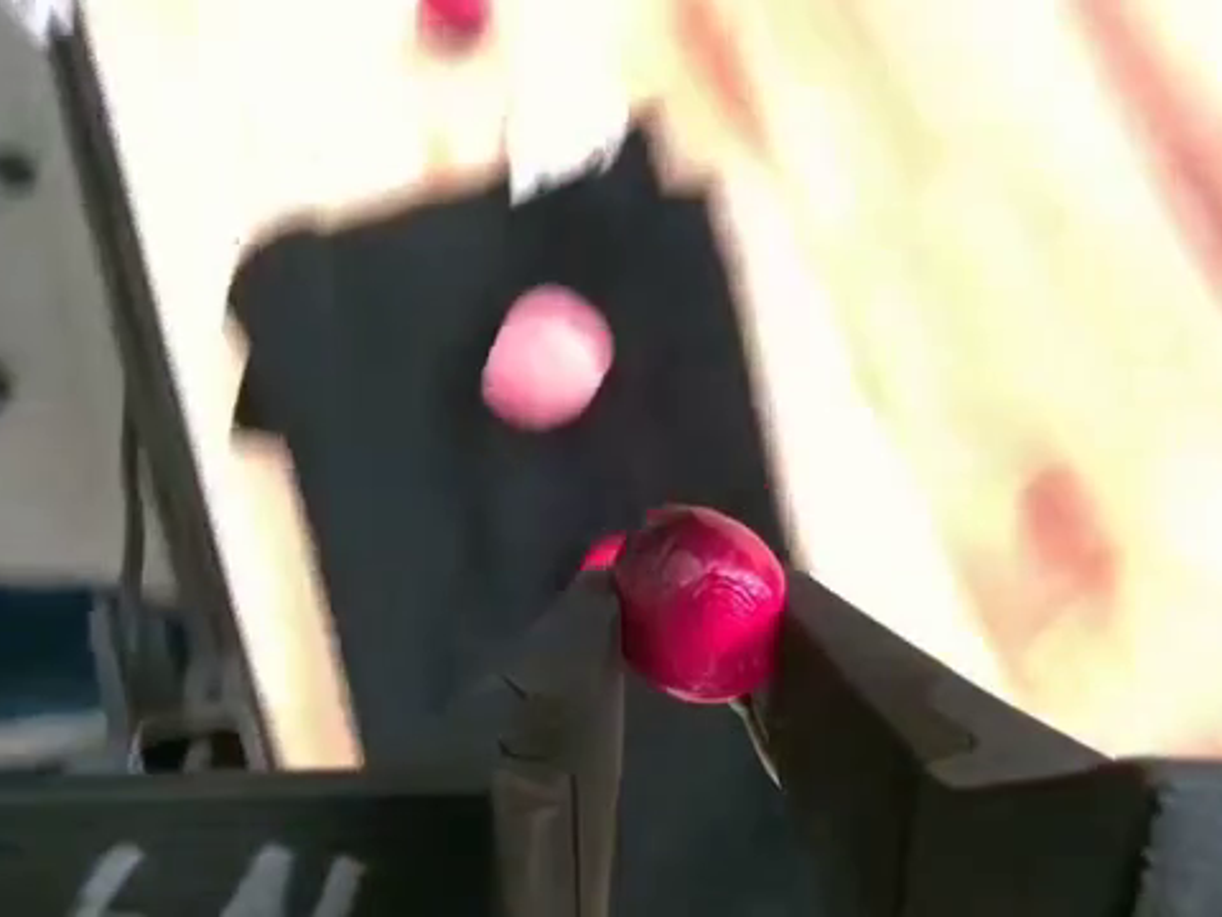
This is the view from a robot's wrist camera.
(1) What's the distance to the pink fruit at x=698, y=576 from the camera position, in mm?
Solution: About 93 millimetres
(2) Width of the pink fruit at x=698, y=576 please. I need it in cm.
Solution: About 1.8 centimetres
